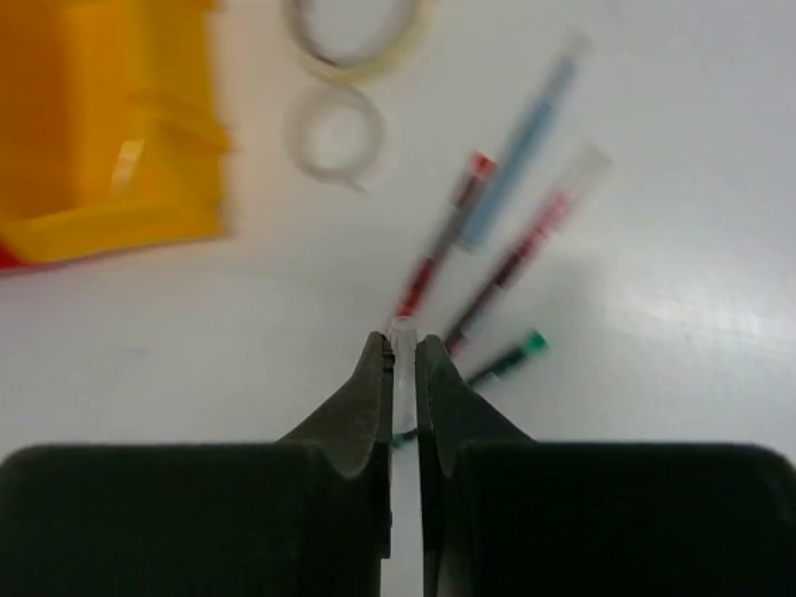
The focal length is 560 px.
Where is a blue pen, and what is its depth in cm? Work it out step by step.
Pixel: (527, 139)
Edge pixels: (467, 246), (584, 38)
Size in the image = sqrt((584 - 467)^2 + (246 - 38)^2) = 239 px
Physical size ≈ 11.6 cm
Distance = focal length * physical size / size in the image = 560 * 11.6 / 239 = 27.2 cm
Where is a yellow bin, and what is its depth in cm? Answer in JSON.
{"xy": [91, 144], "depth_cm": 33.7}
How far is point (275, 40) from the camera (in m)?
0.313
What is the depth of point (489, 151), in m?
0.278
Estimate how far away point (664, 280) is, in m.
0.254
